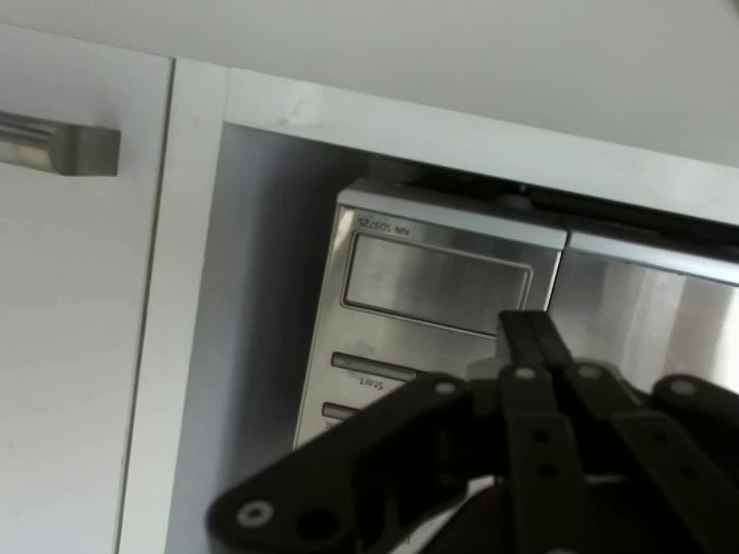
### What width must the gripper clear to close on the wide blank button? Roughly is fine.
3 centimeters.

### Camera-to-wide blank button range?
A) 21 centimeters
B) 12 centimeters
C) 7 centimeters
A

